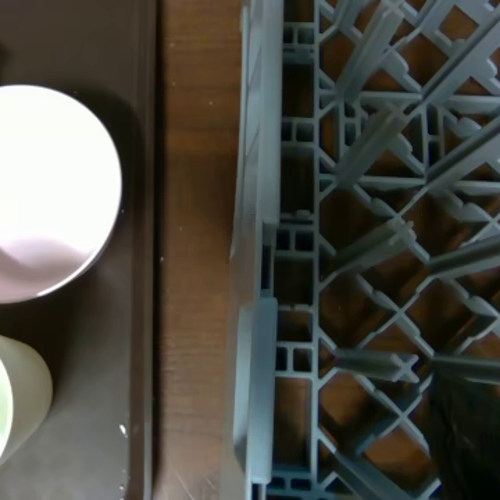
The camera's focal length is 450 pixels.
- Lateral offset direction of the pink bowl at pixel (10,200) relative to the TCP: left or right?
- Left.
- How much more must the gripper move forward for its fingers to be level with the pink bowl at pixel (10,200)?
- 7.6 inches.
